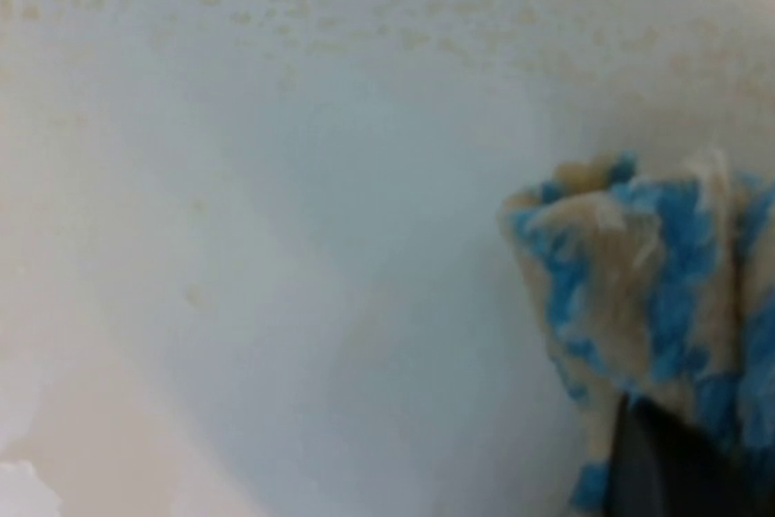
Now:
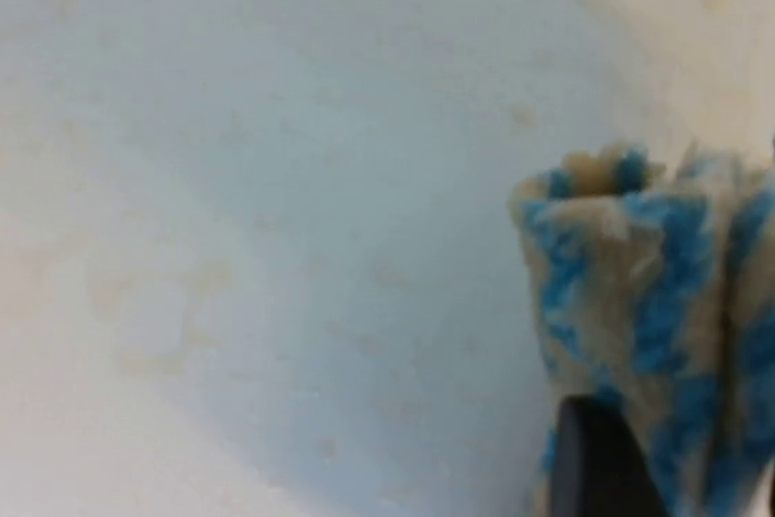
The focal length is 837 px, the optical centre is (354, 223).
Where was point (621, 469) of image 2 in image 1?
on the gripper
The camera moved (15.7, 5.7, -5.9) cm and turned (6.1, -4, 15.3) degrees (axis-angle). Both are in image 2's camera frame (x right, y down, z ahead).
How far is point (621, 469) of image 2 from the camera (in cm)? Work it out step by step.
In image 1: it moves with the camera, so can't triangulate
Estimated depth ≈ 9.1 cm
